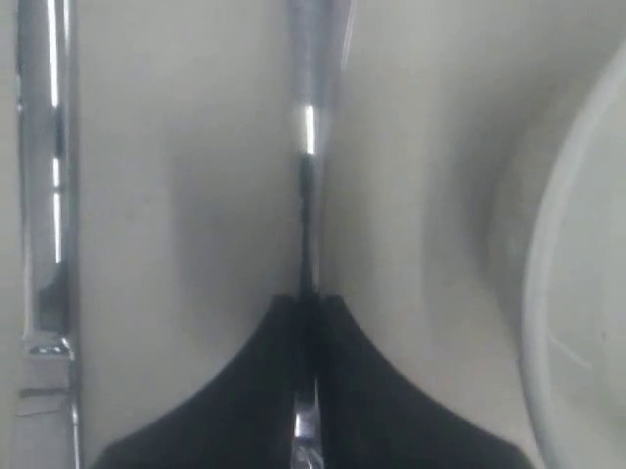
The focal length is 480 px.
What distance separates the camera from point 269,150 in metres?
0.12

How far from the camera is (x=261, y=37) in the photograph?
0.12 m

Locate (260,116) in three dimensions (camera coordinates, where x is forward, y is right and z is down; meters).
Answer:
(0.121, -0.013, -0.024)

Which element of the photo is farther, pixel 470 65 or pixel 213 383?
pixel 470 65

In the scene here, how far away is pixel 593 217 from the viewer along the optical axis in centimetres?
13.4

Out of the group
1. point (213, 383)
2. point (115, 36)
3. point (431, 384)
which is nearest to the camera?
point (213, 383)

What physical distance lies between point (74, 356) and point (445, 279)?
0.10 metres

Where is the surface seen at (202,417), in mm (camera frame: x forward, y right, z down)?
(64, -14, 27)

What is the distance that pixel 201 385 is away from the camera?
12.7 cm

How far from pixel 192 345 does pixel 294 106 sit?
67 mm

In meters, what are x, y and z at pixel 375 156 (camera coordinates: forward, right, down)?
(0.126, 0.017, -0.015)

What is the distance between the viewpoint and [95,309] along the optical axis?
12.0 cm

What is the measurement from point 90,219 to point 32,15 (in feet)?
0.16

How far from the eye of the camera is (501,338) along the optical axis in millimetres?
139

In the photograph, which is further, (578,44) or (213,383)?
(578,44)

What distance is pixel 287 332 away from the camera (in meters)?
0.10

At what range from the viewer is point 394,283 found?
0.13 metres

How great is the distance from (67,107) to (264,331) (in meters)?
0.07

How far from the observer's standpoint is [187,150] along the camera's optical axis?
0.390 ft

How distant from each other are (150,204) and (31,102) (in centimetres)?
3.5

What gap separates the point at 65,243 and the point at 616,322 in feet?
0.49

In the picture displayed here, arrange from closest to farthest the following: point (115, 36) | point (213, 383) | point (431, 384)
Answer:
point (213, 383)
point (115, 36)
point (431, 384)

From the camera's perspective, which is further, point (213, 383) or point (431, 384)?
point (431, 384)
